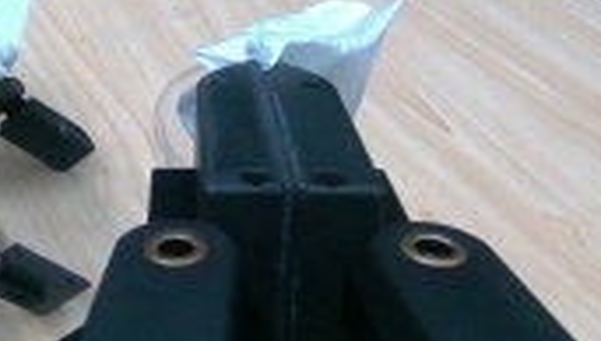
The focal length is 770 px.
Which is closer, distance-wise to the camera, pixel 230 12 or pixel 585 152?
pixel 585 152

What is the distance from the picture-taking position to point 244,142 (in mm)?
91

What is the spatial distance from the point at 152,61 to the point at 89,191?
103mm

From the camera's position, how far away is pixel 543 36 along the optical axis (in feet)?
1.664

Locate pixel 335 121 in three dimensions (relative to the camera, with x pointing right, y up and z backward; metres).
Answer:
(0.004, 0.006, -0.098)

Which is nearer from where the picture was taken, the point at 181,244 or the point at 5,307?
the point at 181,244

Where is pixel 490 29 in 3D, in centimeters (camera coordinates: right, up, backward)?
(11.8, 9.0, -50.2)

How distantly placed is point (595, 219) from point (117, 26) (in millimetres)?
276

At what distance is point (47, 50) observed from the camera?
0.416 metres

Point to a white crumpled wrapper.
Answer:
(307,36)

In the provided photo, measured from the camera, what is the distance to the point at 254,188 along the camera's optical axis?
0.267 feet

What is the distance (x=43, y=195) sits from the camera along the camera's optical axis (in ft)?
1.140

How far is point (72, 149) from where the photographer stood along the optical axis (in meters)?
0.346

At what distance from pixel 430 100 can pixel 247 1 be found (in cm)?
13.0

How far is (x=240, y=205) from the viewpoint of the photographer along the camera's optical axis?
0.267ft

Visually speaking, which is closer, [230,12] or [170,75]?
[170,75]

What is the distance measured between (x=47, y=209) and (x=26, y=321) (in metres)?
0.058

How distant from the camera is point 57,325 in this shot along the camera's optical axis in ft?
1.003
